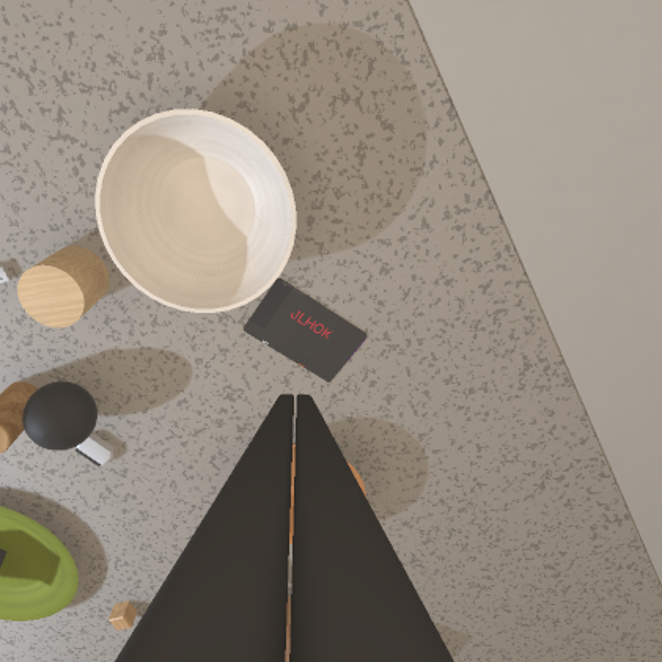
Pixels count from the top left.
The ball at (60, 415) sits 37.7 centimeters from the camera.
The actual distance between the bowl at (195, 211) and the ball at (60, 415) is close to 18.9 centimeters.
The picture puts the bowl at (195, 211) at a depth of 36.0 centimeters.
Comparing how far the cylinder at (63, 286) and the card at (304, 331) are from the camera, the farther is the card.
The actual distance between the card at (304, 331) and the cylinder at (63, 286) is close to 17.8 centimeters.
The depth of the spot at pixel (532, 32) is 113.2 centimeters.
Along the camera's viewing axis, the spot at pixel (535, 319) is 40.7 centimeters out.
The distance between the lens and the spot at pixel (43, 645) is 57.3 centimeters.
